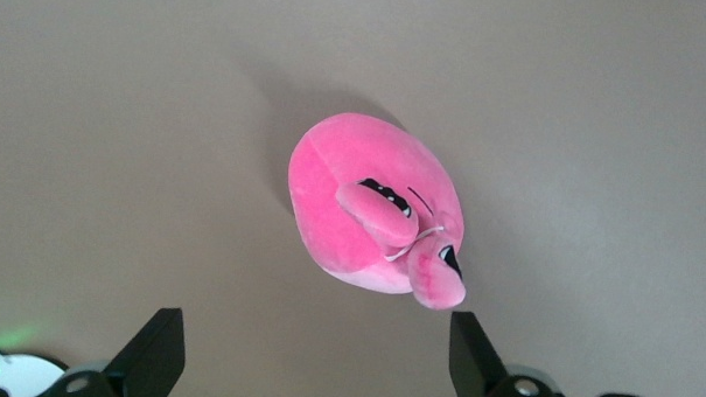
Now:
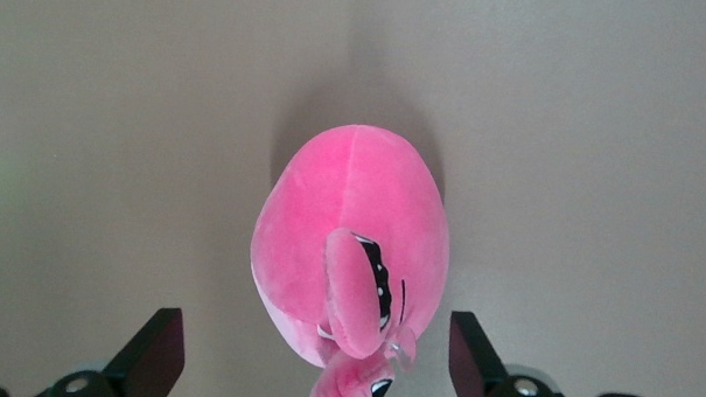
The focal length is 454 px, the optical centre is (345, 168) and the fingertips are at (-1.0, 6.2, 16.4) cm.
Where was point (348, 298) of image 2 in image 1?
[369, 212]
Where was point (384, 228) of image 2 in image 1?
[368, 167]
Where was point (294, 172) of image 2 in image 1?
[295, 189]
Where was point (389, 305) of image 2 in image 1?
[405, 203]
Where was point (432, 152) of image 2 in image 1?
[369, 106]
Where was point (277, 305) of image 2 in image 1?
[353, 270]
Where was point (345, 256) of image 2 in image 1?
[352, 195]
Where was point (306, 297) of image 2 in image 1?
[363, 247]
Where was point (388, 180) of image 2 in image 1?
[350, 142]
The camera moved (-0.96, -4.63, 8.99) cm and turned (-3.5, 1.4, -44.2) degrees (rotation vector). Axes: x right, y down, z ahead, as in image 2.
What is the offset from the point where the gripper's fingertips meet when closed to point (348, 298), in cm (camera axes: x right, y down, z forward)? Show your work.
Match in image 1: (369, 212)
Lens distortion: small
Without the rotation = (369, 212) rotated by (3.5, -1.4, 44.2) degrees = (332, 187)
Shift in y = 187 - 298 = -111 px
Pixels from centre = 187 - 168 = 19 px
Depth = (focal length * move down - pixels from centre * move ahead) / shift = (454 * (-4.63) - 19 * 8.99) / (-111) = (-2102.02 - 170.81) / (-111) = -2272.83 / (-111) = 20.5 cm
Right of the camera = (x - centre x) * depth / focal length = (348 - 345) * 20.5 / 454 = 0.1 cm
Down from the camera = (y - centre y) * depth / focal length = (298 - 168) * 20.5 / 454 = 5.9 cm
From the fingertips = (right, down, depth) - fingertips = (0.1, 5.9, 20.5) - (-1.0, 6.2, 16.4) = (1.1, -0.3, 4.1) cm
Between the fingers? no
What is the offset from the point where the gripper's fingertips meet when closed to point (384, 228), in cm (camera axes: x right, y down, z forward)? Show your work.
Match in image 1: (368, 167)
Lens distortion: small
Without the rotation = (368, 167) rotated by (3.5, -1.4, 44.2) degrees = (362, 154)
Shift in y = 154 - 228 = -74 px
Pixels from centre = 154 - 168 = -14 px
Depth = (focal length * move down - pixels from centre * move ahead) / shift = (454 * (-4.63) - (-14) * 8.99) / (-74) = (-2102.02 - (-125.86)) / (-74) = -1976.16 / (-74) = 26.7 cm
Right of the camera = (x - centre x) * depth / focal length = (384 - 345) * 26.7 / 454 = 2.3 cm
Down from the camera = (y - centre y) * depth / focal length = (228 - 168) * 26.7 / 454 = 3.5 cm
From the fingertips = (right, down, depth) - fingertips = (2.3, 3.5, 26.7) - (-1.0, 6.2, 16.4) = (3.3, -2.7, 10.3) cm
Between the fingers? no
